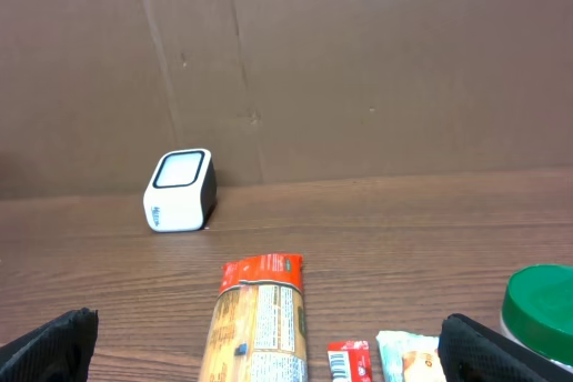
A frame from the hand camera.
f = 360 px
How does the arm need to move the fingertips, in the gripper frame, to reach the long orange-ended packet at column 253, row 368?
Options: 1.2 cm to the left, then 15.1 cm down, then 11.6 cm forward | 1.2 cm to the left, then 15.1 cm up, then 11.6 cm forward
1.2 cm to the left, then 15.1 cm down, then 11.6 cm forward
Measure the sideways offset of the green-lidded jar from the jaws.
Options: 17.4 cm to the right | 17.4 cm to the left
17.4 cm to the right
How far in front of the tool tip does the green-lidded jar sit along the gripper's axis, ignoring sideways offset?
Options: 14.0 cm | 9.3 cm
9.3 cm
